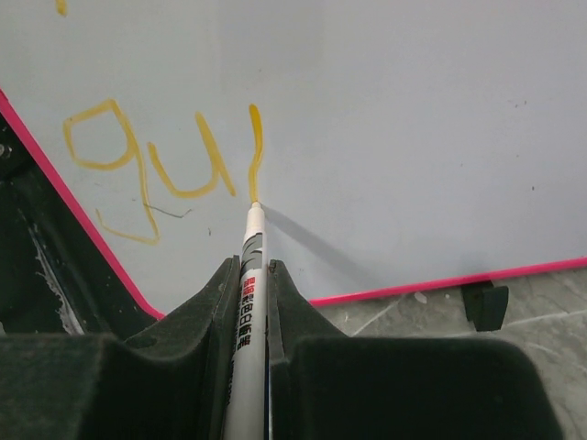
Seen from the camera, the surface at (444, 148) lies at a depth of seventeen centimetres.
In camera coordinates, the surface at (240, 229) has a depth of twenty centimetres.
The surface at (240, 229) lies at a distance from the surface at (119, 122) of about seven centimetres.
